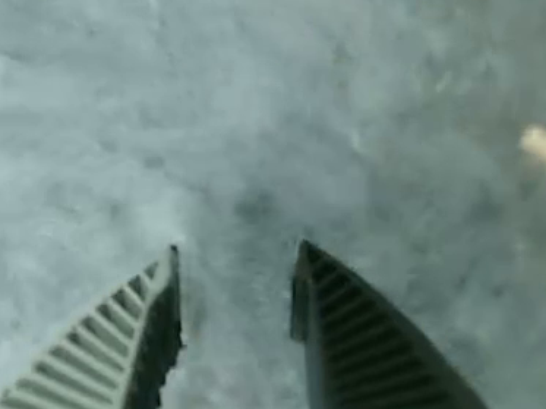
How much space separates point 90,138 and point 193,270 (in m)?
0.037

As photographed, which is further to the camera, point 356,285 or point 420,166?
point 420,166

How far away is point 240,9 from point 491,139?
62 mm

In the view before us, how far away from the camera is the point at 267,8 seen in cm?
14.3

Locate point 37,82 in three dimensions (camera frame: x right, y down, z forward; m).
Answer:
(-0.052, -0.027, 0.144)

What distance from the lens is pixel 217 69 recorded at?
0.144 meters

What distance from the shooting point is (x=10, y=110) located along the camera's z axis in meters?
0.145

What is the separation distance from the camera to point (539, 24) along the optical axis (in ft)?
0.470

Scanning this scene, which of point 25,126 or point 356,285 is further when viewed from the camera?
point 25,126

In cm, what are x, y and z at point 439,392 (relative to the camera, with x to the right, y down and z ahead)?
(2.3, 2.5, 9.2)

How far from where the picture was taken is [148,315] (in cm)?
10.8

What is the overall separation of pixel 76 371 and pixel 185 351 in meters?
0.054

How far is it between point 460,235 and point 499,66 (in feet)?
0.123

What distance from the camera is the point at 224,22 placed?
0.471ft

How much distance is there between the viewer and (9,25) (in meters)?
0.144

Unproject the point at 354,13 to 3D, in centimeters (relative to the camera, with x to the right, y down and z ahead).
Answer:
(1.8, -4.1, 14.3)

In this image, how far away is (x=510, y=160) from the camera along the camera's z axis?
145 mm

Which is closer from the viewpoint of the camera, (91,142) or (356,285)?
(356,285)

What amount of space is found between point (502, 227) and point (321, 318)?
57 mm

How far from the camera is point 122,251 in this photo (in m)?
0.147

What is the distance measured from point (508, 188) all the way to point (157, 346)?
0.273 feet
